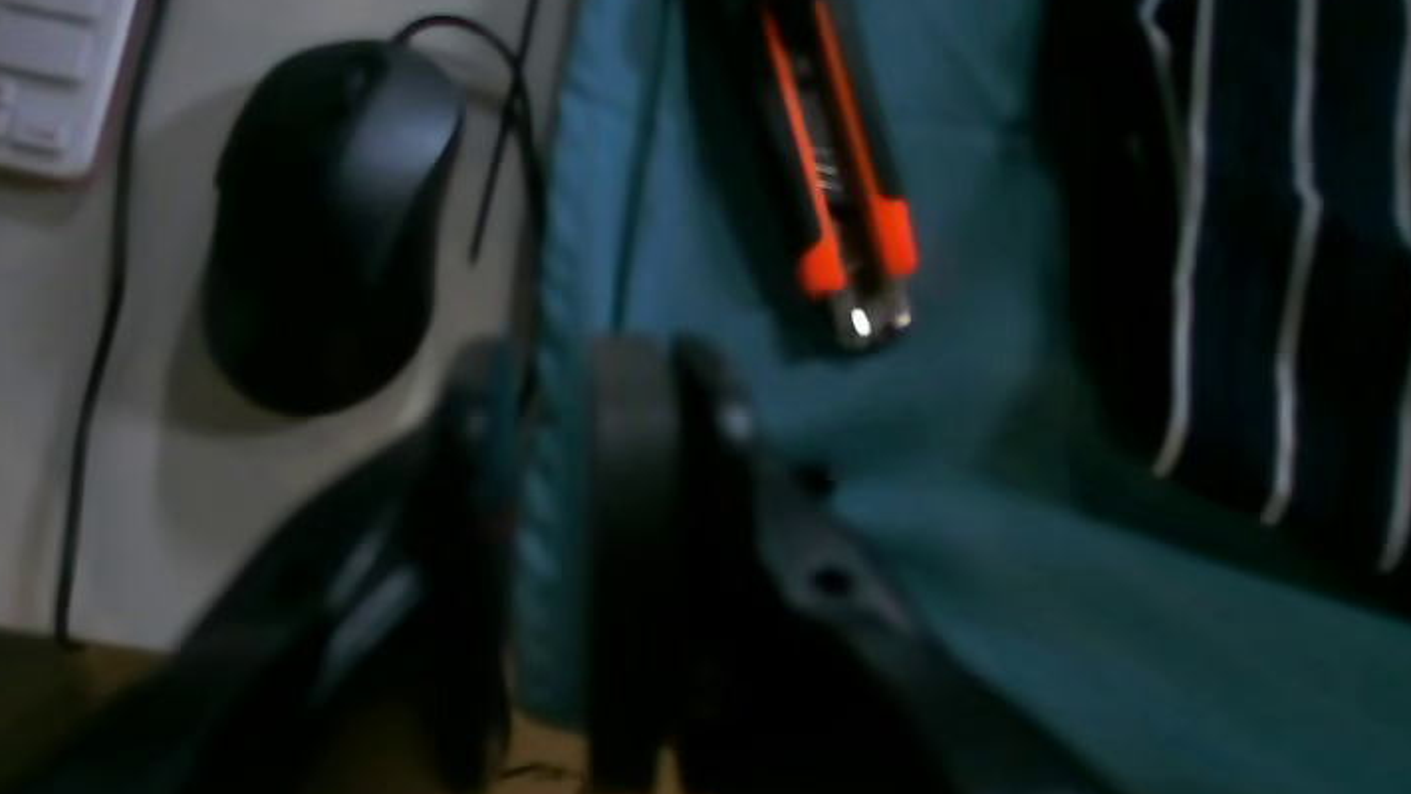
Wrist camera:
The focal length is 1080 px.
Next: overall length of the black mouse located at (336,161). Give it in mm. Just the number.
102
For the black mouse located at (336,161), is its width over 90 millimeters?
no
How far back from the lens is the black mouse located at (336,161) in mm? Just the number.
280
